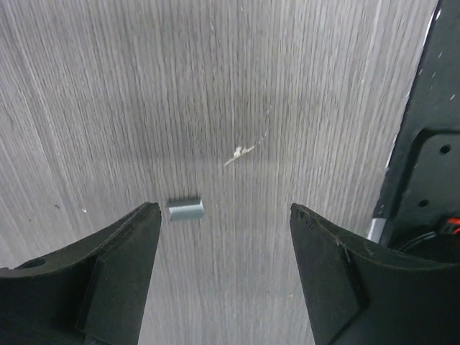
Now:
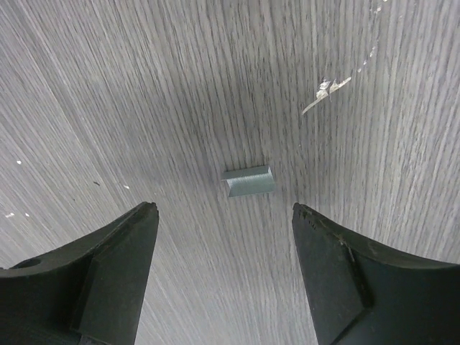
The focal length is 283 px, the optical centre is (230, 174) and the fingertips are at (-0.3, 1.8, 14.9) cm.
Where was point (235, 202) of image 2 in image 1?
[174, 226]
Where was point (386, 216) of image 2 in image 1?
[280, 239]
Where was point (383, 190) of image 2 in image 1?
[277, 220]
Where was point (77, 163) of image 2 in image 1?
[43, 189]
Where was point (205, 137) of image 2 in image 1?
[156, 176]
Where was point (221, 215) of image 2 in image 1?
[162, 237]
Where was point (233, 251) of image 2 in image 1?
[168, 267]
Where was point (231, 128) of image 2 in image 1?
[176, 171]
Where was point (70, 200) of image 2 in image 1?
[25, 221]
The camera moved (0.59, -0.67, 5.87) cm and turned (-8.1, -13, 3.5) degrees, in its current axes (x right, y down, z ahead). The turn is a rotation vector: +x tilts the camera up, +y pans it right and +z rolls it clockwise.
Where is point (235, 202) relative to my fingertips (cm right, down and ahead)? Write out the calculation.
Match in image 1: (174, 226)
Lens distortion: small
Without the rotation = (174, 226) rotated by (8.1, 13, -3.5) degrees = (241, 186)
Shift in y = 186 - 202 = -16 px
Pixels from centre = 186 - 174 = 12 px
Depth = (focal length * move down - pixels from centre * move ahead) / shift = (283 * (-0.67) - 12 * 5.87) / (-16) = (-189.61 - 70.44) / (-16) = -260.05 / (-16) = 16.3 cm
Right of the camera = (x - centre x) * depth / focal length = (235 - 230) * 16.3 / 283 = 0.3 cm
Down from the camera = (y - centre y) * depth / focal length = (202 - 174) * 16.3 / 283 = 1.6 cm
From the fingertips = (right, down, depth) - fingertips = (0.3, 1.6, 16.3) - (-0.3, 1.8, 14.9) = (0.6, -0.2, 1.4) cm
If I closed now, would that point be between the fingertips? maybe
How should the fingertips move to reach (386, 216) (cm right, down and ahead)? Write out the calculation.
Match in image 1: (280, 239)
Lens distortion: small
Without the rotation = (280, 239) rotated by (8.1, 13, -3.5) degrees = (351, 196)
Shift in x = 351 - 386 = -35 px
Pixels from centre = 351 - 230 = 121 px
Depth = (focal length * move right - pixels from centre * move ahead) / shift = (283 * 0.59 - 121 * 5.87) / (-35) = (166.97 - 710.27) / (-35) = -543.3 / (-35) = 15.5 cm
Right of the camera = (x - centre x) * depth / focal length = (386 - 230) * 15.5 / 283 = 8.5 cm
Down from the camera = (y - centre y) * depth / focal length = (216 - 174) * 15.5 / 283 = 2.3 cm
From the fingertips = (right, down, depth) - fingertips = (8.5, 2.3, 15.5) - (-0.3, 1.8, 14.9) = (8.8, 0.5, 0.6) cm
If I closed now, would that point be between the fingertips? no
